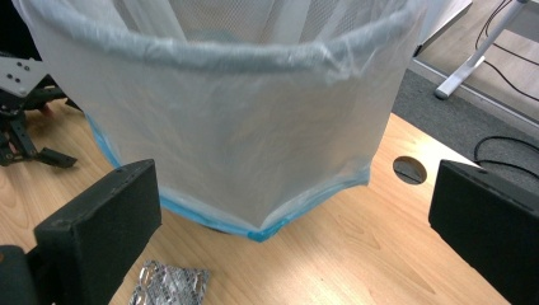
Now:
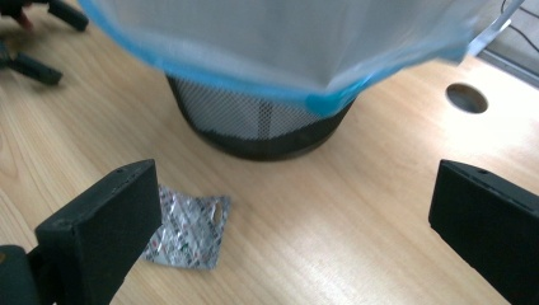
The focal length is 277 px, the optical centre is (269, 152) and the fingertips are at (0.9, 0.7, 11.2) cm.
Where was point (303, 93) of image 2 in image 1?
[245, 230]
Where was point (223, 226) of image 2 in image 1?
[202, 296]
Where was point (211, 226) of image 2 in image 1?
[193, 295]
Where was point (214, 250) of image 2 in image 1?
out of view
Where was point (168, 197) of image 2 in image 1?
[161, 270]
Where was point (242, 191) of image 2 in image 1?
[220, 260]
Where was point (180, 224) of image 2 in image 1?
[170, 292]
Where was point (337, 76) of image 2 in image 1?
[269, 216]
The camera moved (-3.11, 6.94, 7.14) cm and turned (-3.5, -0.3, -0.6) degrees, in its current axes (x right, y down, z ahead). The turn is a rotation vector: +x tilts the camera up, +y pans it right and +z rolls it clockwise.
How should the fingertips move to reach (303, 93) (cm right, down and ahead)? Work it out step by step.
Same point in image 1: (245, 230)
Lens distortion: small
Without the rotation = (245, 230) rotated by (3.5, 0.3, 0.6) degrees = (246, 212)
Disparity in y = 212 - 93 = 119 px
Pixels from centre = 212 - 152 = 60 px
Depth = (focal length * move down - pixels from centre * move ahead) / disparity = (277 * 6.94 - 60 * 7.14) / 119 = (1922.38 - 428.4) / 119 = 1493.98 / 119 = 12.6 cm
Right of the camera = (x - centre x) * depth / focal length = (303 - 269) * 12.6 / 277 = 1.5 cm
Down from the camera = (y - centre y) * depth / focal length = (93 - 152) * 12.6 / 277 = -2.7 cm
Offset = (right, down, depth) - fingertips = (1.5, -2.7, 12.6) - (0.9, 0.7, 11.2) = (0.6, -3.4, 1.4) cm
Would closing now pinch that exact spot? no
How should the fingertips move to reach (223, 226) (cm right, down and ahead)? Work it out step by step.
Same point in image 1: (202, 296)
Lens distortion: small
Without the rotation = (202, 296) rotated by (3.5, 0.3, 0.6) degrees = (204, 274)
Disparity in y = 274 - 226 = 48 px
Pixels from centre = 274 - 152 = 122 px
Depth = (focal length * move down - pixels from centre * move ahead) / disparity = (277 * 6.94 - 122 * 7.14) / 48 = (1922.38 - 871.08) / 48 = 1051.3 / 48 = 21.9 cm
Right of the camera = (x - centre x) * depth / focal length = (223 - 269) * 21.9 / 277 = -3.6 cm
Down from the camera = (y - centre y) * depth / focal length = (226 - 152) * 21.9 / 277 = 5.9 cm
Offset = (right, down, depth) - fingertips = (-3.6, 5.9, 21.9) - (0.9, 0.7, 11.2) = (-4.5, 5.2, 10.7) cm
Would closing now pinch that exact spot? no
